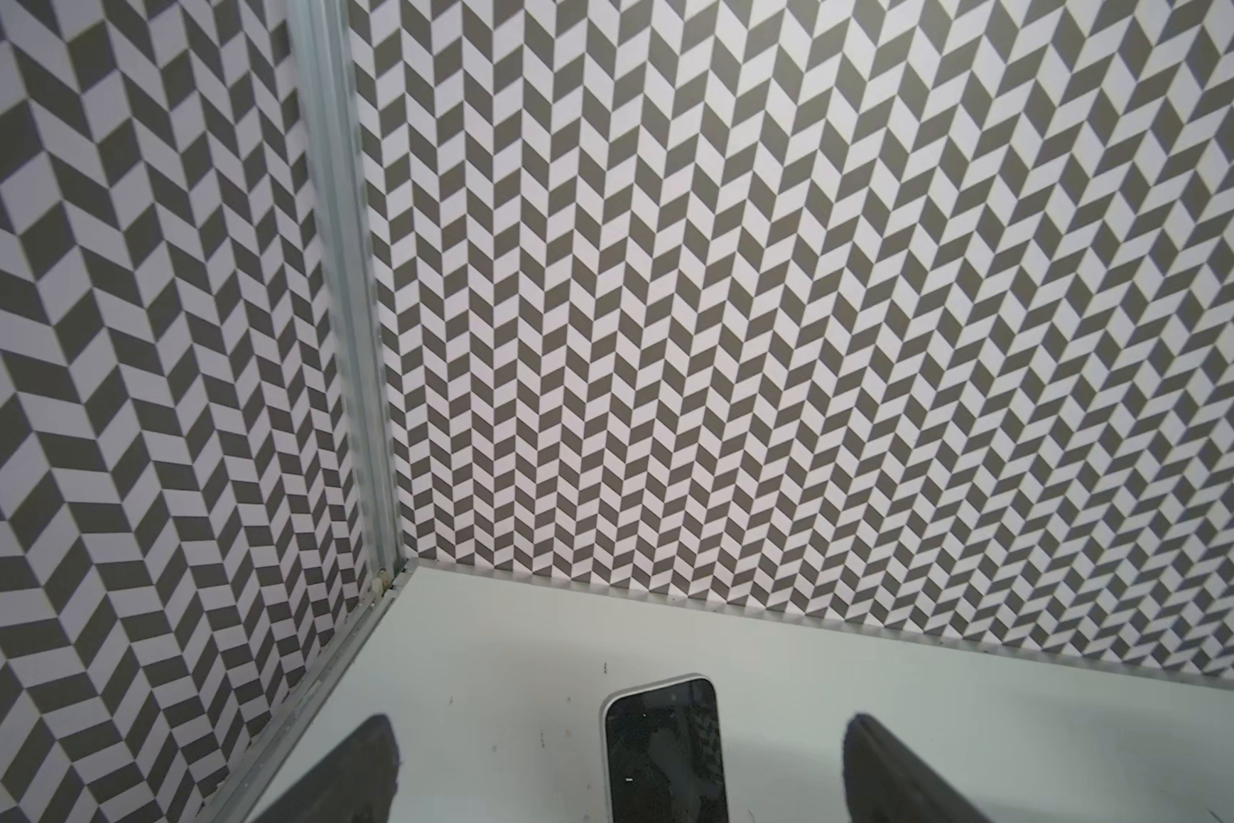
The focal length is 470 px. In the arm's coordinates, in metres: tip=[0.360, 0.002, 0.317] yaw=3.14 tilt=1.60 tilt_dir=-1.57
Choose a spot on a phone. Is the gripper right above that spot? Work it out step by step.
Phone: at (660, 721)
Going straight down, the gripper lands: below the picture
Offset right in the picture ≈ 0.048 m
Offset up in the picture ≈ 0.122 m
Picture right, in the arm's axes = (cos(yaw), sin(yaw)) = (cos(3.14), sin(3.14)) = (-1.000, 0.002)
Picture up, in the arm's axes = (-sin(yaw), cos(yaw)) = (-0.002, -1.000)
Move = offset right · picture right + offset up · picture up = 0.048 · (-1.000, 0.002) + 0.122 · (-0.002, -1.000) = (-0.048, -0.122) m
Target = tip + move = (0.360, 0.002) + (-0.048, -0.122) = (0.312, -0.120) m
Distance to move = √((-0.048)² + (-0.122)²) = 0.131 m
Lined up (within 0.02 m)? 0.131 ≥ 0.02, so no
